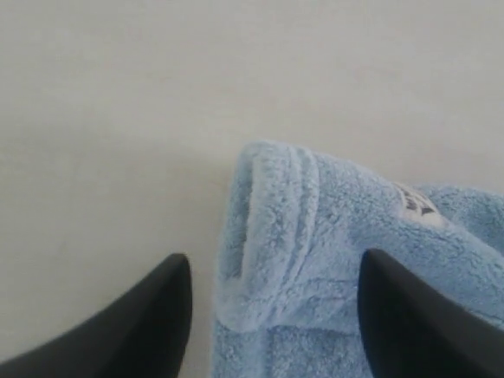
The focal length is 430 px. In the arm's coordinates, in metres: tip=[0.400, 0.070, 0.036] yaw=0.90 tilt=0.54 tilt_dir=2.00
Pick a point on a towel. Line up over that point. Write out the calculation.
Towel: pixel (294, 295)
Going straight down, the gripper lands at: (269, 295)
Error right in the picture ≈ 0.010 m
Error up in the picture ≈ -0.001 m
Picture right, in the arm's axes = (cos(yaw), sin(yaw)) = (cos(0.90), sin(0.90)) = (0.622, 0.783)
Picture up, in the arm's axes = (-sin(yaw), cos(yaw)) = (-0.783, 0.622)
Move = error right · picture right + error up · picture up = 0.010 · (0.622, 0.783) + (-0.001) · (-0.783, 0.622) = (0.007, 0.007) m
Target = tip + move = (0.400, 0.070) + (0.007, 0.007) = (0.407, 0.077) m
Distance to move = √(0.007² + 0.007²) = 0.010 m
Lined up before moving (within 0.02 m)? 0.010 < 0.02, so yes
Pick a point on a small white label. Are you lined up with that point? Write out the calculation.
Small white label: pixel (416, 205)
Going straight down, the gripper lands at: (269, 295)
Error right in the picture ≈ 0.052 m
Error up in the picture ≈ 0.029 m
Picture right, in the arm's axes = (cos(yaw), sin(yaw)) = (cos(0.90), sin(0.90)) = (0.622, 0.783)
Picture up, in the arm's axes = (-sin(yaw), cos(yaw)) = (-0.783, 0.622)
Move = error right · picture right + error up · picture up = 0.052 · (0.622, 0.783) + 0.029 · (-0.783, 0.622) = (0.010, 0.059) m
Target = tip + move = (0.400, 0.070) + (0.010, 0.059) = (0.410, 0.129) m
Distance to move = √(0.010² + 0.059²) = 0.060 m
Lined up (within 0.02 m)? 0.060 ≥ 0.02, so no
